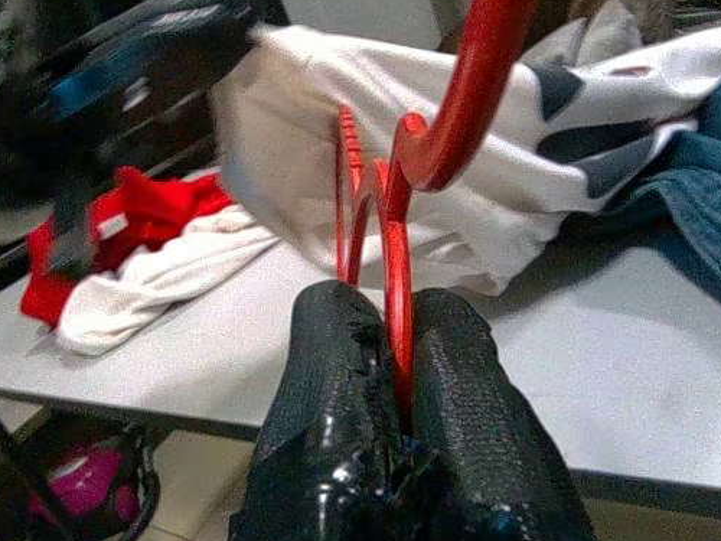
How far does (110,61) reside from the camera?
0.541 ft

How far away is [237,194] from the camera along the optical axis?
22.9 cm

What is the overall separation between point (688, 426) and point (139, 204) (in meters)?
0.55

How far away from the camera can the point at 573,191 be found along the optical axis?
0.956 feet

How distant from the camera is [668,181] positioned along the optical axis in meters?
0.30

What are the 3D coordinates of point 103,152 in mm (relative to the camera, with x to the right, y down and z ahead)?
(-87, -40, 190)

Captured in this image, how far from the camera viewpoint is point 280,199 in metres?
0.24

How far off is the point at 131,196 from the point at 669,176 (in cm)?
51.2

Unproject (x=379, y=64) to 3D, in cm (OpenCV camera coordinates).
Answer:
(0.7, -8.0, 22.2)

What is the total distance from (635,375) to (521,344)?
6.0 cm

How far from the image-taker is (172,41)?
6.59 inches

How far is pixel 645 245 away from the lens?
34.5cm

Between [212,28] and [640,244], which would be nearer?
[212,28]

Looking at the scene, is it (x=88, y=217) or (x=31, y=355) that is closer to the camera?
(x=88, y=217)

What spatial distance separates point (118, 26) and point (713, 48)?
375 millimetres

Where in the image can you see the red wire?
(395, 270)

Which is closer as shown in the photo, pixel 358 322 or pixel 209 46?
pixel 358 322

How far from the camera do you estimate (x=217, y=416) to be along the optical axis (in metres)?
0.36
